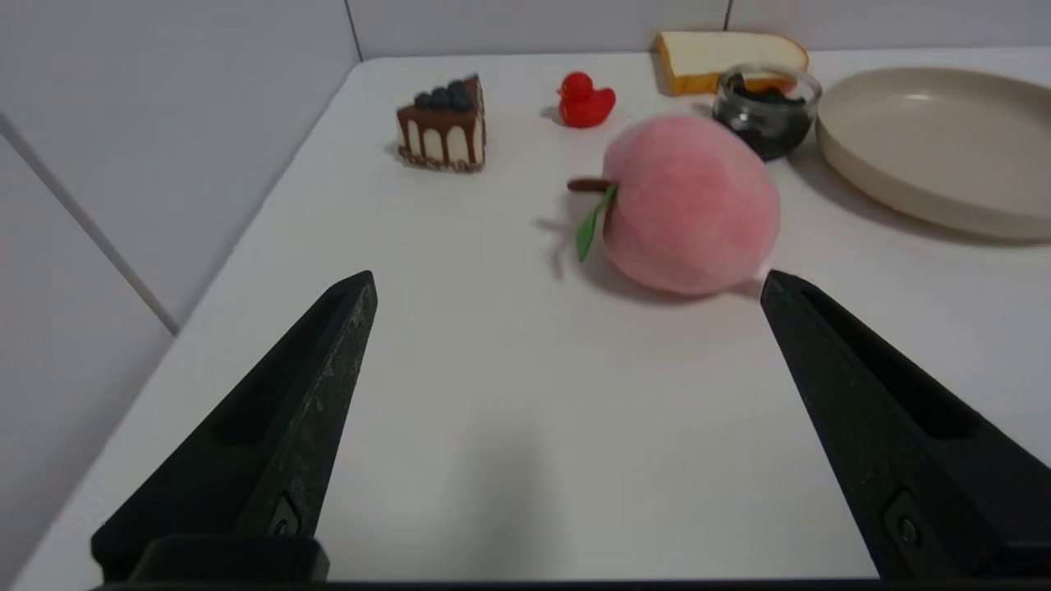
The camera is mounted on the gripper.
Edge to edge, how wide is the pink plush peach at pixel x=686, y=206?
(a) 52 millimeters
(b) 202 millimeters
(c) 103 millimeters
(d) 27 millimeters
c
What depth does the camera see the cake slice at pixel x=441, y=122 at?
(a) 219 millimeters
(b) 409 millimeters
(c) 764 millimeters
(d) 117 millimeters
b
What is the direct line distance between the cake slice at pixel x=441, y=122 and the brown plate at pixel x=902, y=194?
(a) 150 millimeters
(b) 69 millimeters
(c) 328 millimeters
c
